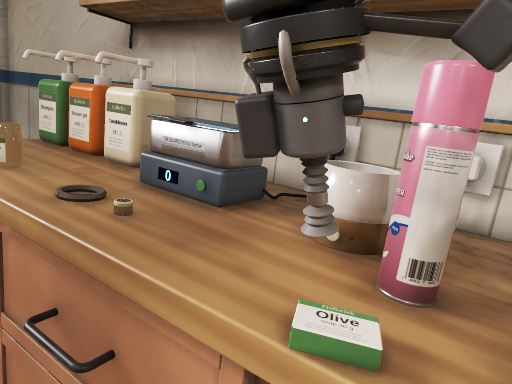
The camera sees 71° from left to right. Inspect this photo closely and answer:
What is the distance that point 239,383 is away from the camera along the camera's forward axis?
292 mm

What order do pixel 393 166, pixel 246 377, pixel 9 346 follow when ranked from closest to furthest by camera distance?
pixel 246 377 → pixel 9 346 → pixel 393 166

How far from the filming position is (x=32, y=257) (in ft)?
1.597

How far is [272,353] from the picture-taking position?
0.252 metres

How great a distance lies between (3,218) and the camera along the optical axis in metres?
0.477

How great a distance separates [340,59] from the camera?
17.4cm

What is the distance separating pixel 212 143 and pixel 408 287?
0.354 metres

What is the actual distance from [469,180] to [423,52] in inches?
10.72

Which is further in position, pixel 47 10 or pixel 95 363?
pixel 47 10

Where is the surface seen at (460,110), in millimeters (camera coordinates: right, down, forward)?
(165, -66, 289)

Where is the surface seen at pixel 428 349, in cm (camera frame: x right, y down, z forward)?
(12.8, 11.7, 26.6)

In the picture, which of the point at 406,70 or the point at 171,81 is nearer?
the point at 406,70

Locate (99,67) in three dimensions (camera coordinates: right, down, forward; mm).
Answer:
(-547, -435, 1249)

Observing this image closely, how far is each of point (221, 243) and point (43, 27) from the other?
146.8 centimetres

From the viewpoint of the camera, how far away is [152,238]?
1.341 ft

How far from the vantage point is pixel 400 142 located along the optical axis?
0.656 m

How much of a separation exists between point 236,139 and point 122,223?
0.216 m

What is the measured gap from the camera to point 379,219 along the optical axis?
17.17 inches

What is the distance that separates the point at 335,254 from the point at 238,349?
200 millimetres

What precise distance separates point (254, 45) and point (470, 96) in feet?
0.667

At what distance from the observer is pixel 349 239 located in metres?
0.439

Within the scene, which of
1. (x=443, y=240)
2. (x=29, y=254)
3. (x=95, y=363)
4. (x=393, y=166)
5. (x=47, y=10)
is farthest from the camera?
(x=47, y=10)

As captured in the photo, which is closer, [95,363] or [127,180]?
[95,363]
